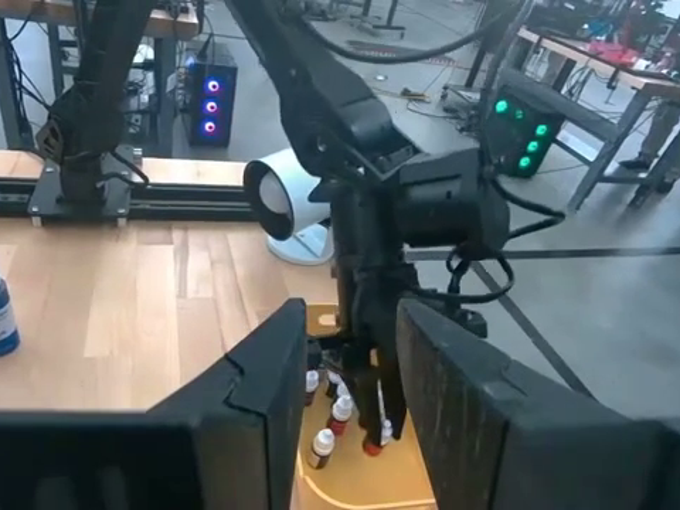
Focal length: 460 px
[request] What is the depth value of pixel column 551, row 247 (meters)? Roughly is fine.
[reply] 2.62 meters
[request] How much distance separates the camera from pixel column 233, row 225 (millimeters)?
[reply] 683 millimeters
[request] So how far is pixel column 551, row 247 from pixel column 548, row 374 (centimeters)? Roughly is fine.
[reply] 103 centimeters
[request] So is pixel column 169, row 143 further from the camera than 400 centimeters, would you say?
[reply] no
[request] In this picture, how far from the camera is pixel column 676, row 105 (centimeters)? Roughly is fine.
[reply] 313 centimeters
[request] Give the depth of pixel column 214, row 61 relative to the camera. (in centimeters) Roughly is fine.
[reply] 248 centimeters
